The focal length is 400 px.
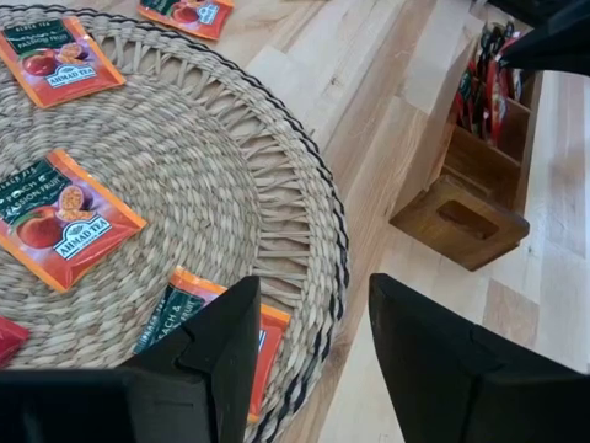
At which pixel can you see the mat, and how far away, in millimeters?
(279, 174), 299 millimeters

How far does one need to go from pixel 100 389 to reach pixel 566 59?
361 mm

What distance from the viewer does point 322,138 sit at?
1.120 feet

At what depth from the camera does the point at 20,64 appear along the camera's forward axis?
0.884 feet

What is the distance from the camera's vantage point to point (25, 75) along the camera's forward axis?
266 millimetres

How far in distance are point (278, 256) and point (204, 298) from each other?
59 millimetres

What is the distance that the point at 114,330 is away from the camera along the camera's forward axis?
210mm

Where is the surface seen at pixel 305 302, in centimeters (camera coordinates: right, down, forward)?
(0.6, 5.1, 25.4)

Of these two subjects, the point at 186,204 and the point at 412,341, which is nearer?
the point at 412,341

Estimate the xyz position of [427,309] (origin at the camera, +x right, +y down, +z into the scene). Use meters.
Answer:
(0.027, 0.018, 0.084)

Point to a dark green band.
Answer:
(23, 191)

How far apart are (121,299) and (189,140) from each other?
0.125 metres

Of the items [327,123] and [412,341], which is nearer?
[412,341]

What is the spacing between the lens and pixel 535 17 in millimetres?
557

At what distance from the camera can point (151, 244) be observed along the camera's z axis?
24.1cm

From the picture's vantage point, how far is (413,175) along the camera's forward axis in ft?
1.161

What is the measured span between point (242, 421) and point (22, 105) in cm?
27.4

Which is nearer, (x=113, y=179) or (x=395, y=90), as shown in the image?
(x=113, y=179)

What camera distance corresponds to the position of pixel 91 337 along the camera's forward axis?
20.5 centimetres
